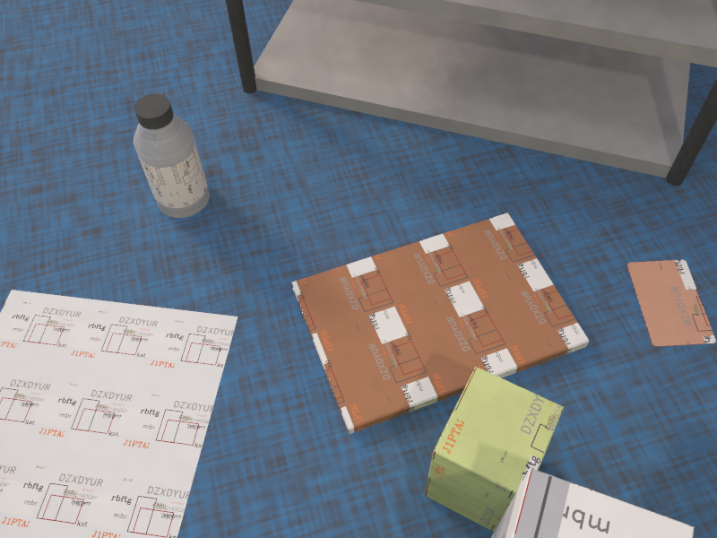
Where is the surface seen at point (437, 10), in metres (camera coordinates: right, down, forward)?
(0.070, -0.230, 0.634)

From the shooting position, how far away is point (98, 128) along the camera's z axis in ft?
2.488

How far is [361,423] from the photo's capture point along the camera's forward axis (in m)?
0.559

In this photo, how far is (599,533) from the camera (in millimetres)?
366

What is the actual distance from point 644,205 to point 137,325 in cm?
48.6

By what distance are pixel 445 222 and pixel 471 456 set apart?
0.279 metres

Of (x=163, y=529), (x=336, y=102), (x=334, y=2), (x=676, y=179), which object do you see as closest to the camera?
(x=163, y=529)

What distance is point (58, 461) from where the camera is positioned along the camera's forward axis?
1.823 feet

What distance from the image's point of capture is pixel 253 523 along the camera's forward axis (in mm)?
527

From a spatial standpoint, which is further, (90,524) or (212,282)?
(212,282)

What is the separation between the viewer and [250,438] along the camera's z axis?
22.19 inches

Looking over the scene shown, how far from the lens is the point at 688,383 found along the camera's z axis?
0.584 m

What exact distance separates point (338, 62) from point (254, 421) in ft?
1.361

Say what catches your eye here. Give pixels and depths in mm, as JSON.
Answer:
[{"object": "bottle", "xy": [169, 158], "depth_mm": 622}, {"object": "book", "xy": [434, 319], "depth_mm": 609}]

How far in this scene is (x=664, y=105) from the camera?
740 mm

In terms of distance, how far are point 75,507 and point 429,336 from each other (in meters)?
0.305

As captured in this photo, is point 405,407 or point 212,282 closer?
point 405,407

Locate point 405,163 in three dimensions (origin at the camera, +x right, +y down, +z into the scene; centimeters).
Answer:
(4.8, -10.7, 72.4)
